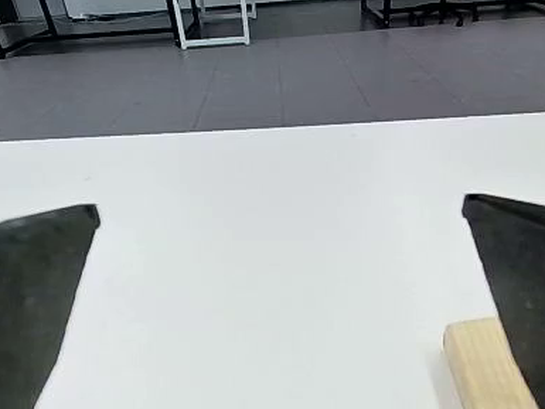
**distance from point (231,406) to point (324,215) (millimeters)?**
162

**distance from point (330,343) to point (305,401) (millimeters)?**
36

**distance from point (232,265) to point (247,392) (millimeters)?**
95

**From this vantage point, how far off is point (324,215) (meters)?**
0.329

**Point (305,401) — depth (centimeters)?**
20.9

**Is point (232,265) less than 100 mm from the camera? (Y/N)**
N

